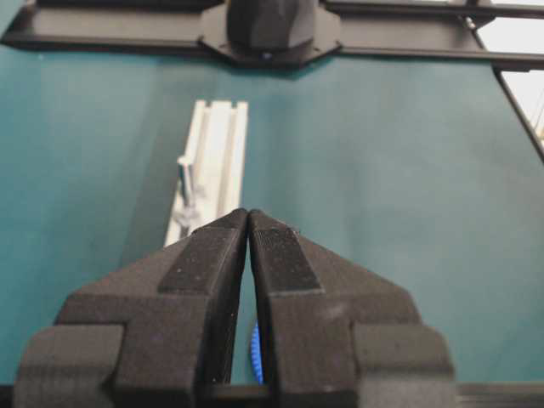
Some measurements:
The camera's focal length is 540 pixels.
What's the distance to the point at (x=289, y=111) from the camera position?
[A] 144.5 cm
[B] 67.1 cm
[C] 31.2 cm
B
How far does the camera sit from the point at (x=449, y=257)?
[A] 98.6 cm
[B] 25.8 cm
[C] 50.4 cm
C
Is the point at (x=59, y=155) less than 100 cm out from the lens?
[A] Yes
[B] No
A
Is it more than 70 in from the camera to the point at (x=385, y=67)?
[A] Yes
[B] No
B
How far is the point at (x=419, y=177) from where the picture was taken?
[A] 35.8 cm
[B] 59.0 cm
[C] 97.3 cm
B
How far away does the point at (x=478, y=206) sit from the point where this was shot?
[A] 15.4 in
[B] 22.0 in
B
